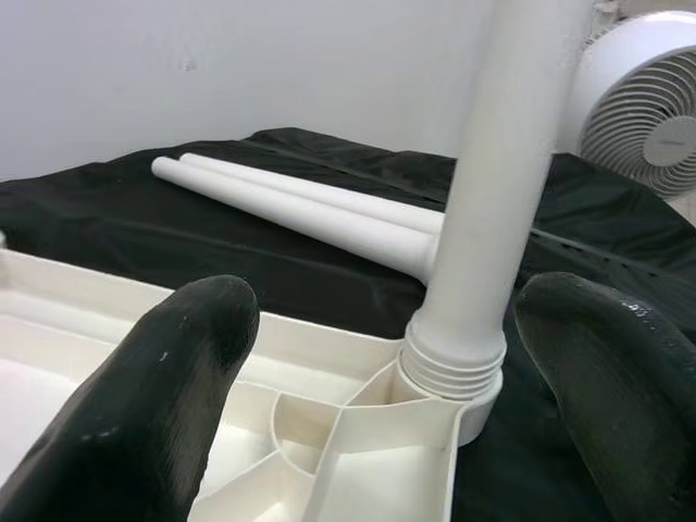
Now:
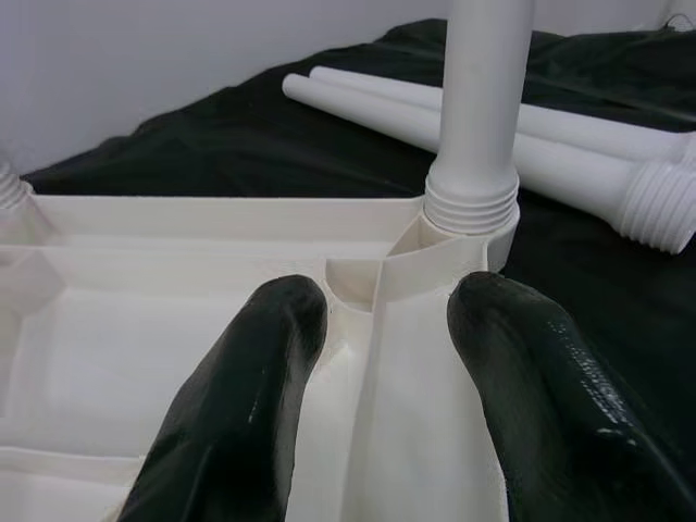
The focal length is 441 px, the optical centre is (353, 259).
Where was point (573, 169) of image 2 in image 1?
[393, 237]
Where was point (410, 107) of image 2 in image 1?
[269, 189]
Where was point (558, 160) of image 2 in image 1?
[382, 231]
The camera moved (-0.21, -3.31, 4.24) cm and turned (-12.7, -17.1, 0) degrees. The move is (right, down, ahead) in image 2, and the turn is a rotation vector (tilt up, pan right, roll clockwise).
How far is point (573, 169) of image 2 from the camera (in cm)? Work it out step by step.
Same point in image 1: (393, 237)
Lens distortion: small
With the camera's turn undone = (393, 237) rotated by (12.7, 17.1, 0) degrees = (539, 130)
Shift in y = 130 − 169 = -39 px
Pixels from centre = 130 − 259 = -129 px
Depth = (focal length × move down − pixels from centre × move ahead) / shift = (441 × (-3.31) − (-129) × 4.24) / (-39) = (-1459.71 − (-546.96)) / (-39) = -912.75 / (-39) = 23.4 cm
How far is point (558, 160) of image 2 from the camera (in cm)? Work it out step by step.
Same point in image 1: (382, 231)
Lens distortion: small
With the camera's turn undone = (382, 231) rotated by (12.7, 17.1, 0) degrees = (526, 123)
Shift in y = 123 − 160 = -37 px
Pixels from centre = 123 − 259 = -136 px
Depth = (focal length × move down − pixels from centre × move ahead) / shift = (441 × (-3.31) − (-136) × 4.24) / (-37) = (-1459.71 − (-576.64)) / (-37) = -883.07 / (-37) = 23.9 cm
